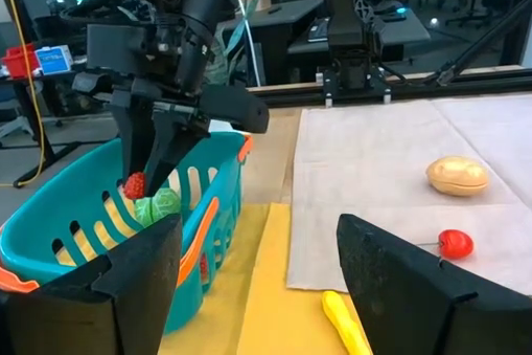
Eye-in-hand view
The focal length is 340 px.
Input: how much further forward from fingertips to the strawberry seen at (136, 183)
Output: The strawberry seen at (136, 183) is 18.5 centimeters ahead.
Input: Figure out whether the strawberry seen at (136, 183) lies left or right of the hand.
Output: Left, that's it.
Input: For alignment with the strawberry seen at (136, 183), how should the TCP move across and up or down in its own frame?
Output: You'd move 9.6 centimeters to the left and 6.0 centimeters down.
